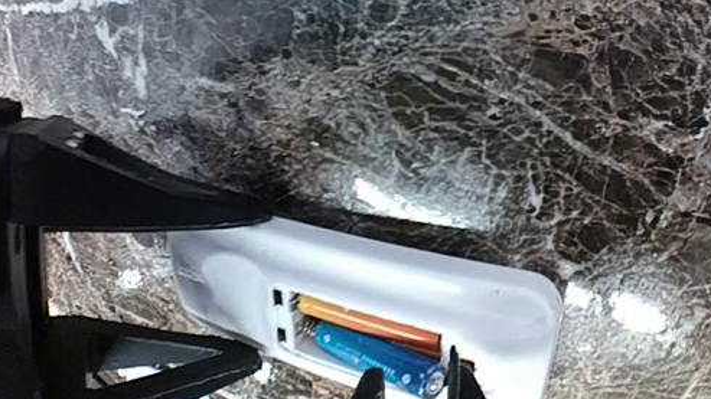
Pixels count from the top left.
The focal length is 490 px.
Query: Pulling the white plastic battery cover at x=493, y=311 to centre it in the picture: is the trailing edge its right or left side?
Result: right
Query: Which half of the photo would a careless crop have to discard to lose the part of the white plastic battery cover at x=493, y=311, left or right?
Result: right
